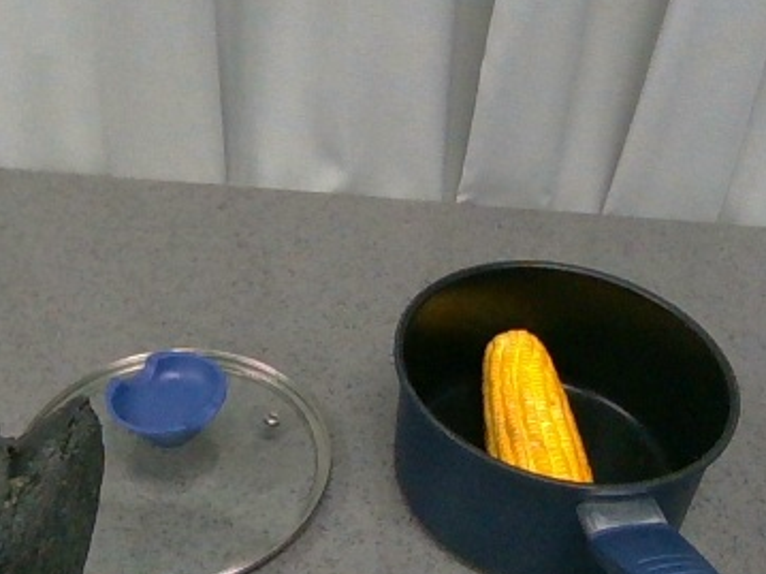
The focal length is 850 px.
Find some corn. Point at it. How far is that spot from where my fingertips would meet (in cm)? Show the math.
Where the fingertips would meet: at (447, 453), depth ≈ 10.2 cm
Corn: at (532, 429), depth ≈ 40.5 cm
Forward = object depth - fingertip depth = 40.5 - 10.2 = 30.3 cm
Right of the fingertips ≈ 6.7 cm
Down from the fingertips ≈ 5.3 cm
Distance = √(forward² + right² + down²) = √(30.3² + 6.7² + 5.3²) = 31.5 cm
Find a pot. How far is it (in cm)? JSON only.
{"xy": [651, 387], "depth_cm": 48.2}
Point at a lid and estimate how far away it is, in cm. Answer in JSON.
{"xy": [218, 451], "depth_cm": 47.2}
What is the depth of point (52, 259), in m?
0.62
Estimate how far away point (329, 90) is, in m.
0.68
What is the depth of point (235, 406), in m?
0.50
